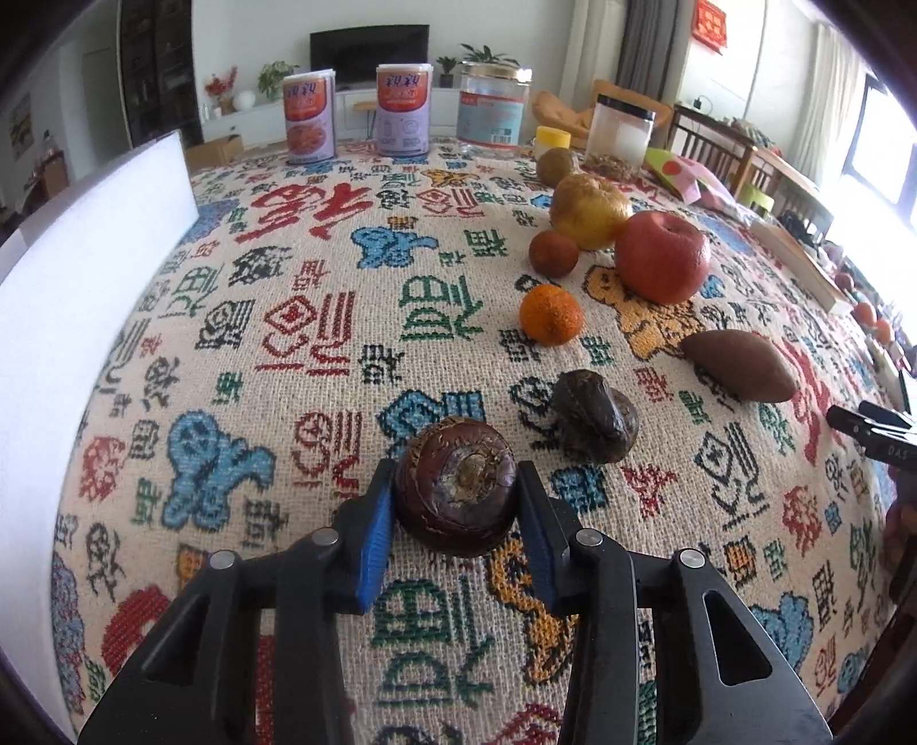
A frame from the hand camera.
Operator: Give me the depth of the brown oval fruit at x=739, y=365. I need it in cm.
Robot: 15.4 cm or so.
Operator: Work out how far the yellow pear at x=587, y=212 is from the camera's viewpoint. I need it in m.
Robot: 0.214 m or so.
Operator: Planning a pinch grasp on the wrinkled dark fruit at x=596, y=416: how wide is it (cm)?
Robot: Around 2.7 cm across.
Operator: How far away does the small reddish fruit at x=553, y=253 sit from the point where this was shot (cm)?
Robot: 20.2 cm, roughly.
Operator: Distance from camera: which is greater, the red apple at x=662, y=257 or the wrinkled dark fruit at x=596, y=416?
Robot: The red apple, by depth.
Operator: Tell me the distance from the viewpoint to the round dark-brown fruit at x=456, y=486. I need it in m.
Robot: About 0.098 m from the camera.
